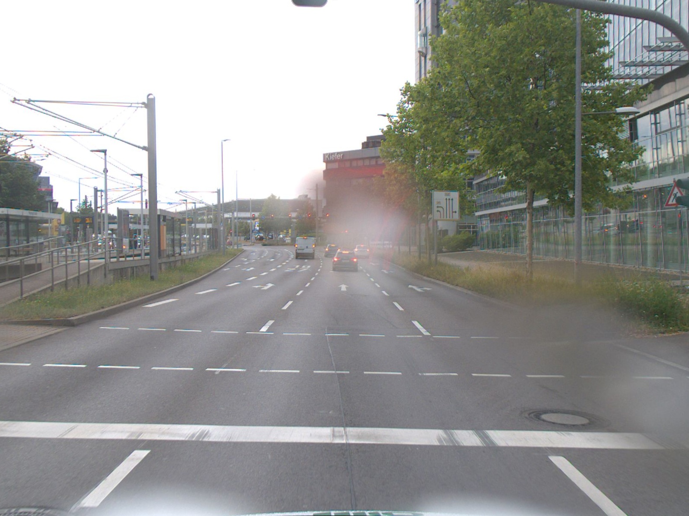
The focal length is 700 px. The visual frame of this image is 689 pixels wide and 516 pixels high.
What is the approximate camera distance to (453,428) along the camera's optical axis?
6281 mm

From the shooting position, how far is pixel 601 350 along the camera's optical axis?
38.4ft

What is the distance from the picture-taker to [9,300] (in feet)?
52.0

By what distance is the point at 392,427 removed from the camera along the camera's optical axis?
20.5 feet

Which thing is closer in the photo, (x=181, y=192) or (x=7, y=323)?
(x=7, y=323)

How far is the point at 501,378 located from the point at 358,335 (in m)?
4.76

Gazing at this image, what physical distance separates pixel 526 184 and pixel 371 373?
1488cm

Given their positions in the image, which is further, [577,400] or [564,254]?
[564,254]

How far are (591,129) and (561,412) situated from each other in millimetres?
15703

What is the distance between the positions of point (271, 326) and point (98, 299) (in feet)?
19.4

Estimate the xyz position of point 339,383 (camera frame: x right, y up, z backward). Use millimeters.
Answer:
(-55, -1433, -8338)

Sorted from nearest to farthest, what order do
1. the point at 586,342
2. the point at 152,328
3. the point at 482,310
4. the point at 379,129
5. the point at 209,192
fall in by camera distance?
the point at 586,342
the point at 152,328
the point at 482,310
the point at 379,129
the point at 209,192

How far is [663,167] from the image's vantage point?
113 ft

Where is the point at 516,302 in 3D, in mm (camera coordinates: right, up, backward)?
(4980, -1224, -20193)

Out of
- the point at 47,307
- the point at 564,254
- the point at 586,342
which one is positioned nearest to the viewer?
the point at 586,342

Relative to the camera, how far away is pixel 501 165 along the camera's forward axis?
2361cm

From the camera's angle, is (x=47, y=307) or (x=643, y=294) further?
(x=47, y=307)

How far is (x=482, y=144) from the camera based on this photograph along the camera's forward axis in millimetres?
24327

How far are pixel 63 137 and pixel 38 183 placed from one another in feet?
182

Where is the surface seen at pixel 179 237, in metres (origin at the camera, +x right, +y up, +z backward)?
(-11.26, 1.34, -47.25)

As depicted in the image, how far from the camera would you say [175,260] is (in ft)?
145

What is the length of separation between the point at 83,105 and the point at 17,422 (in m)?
24.9

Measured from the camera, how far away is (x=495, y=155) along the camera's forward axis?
927 inches
